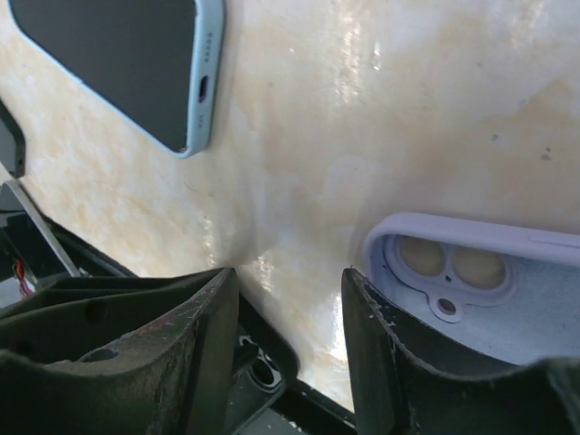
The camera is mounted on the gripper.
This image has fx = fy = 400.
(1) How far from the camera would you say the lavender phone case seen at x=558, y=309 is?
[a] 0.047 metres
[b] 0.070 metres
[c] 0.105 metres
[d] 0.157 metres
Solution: [c] 0.105 metres
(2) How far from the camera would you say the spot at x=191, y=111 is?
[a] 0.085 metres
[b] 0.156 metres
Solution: [b] 0.156 metres
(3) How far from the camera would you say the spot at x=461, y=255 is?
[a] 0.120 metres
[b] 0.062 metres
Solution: [a] 0.120 metres
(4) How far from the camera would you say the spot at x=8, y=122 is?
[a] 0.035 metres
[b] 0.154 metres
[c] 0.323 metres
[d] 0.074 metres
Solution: [c] 0.323 metres
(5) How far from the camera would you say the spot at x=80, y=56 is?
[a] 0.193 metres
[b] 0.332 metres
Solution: [a] 0.193 metres
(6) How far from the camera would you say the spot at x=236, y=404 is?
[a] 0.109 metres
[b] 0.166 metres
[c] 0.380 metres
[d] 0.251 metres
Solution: [d] 0.251 metres
